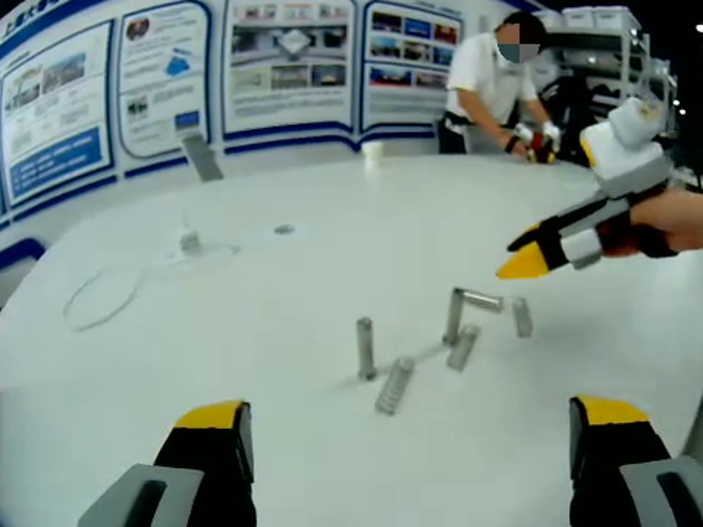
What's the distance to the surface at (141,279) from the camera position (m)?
0.41
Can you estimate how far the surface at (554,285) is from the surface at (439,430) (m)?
0.27
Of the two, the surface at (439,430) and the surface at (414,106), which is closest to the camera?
surface at (439,430)
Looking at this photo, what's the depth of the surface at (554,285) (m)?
0.35
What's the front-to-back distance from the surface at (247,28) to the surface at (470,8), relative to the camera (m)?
0.42
